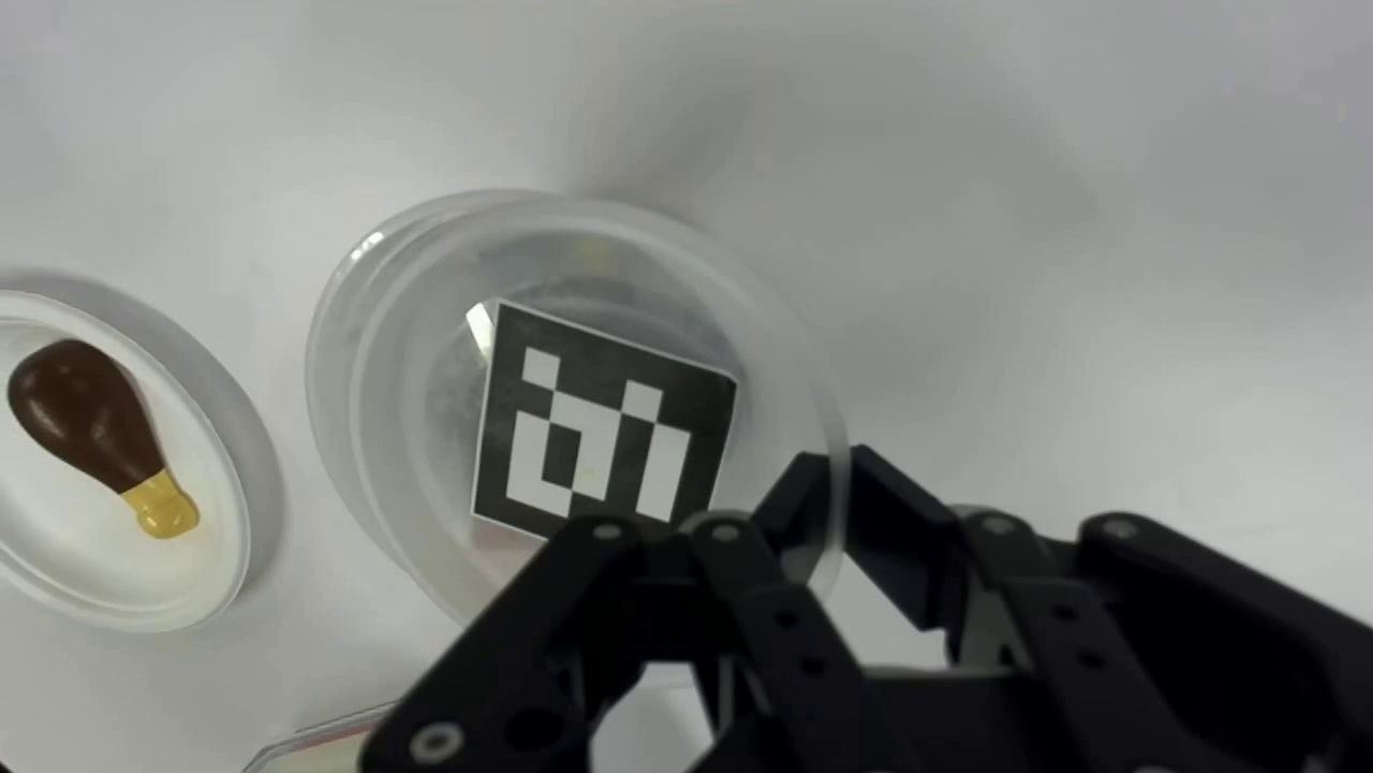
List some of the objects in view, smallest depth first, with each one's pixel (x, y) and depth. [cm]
- toy chicken drumstick: [71, 397]; 29.7 cm
- white plate: [69, 541]; 34.0 cm

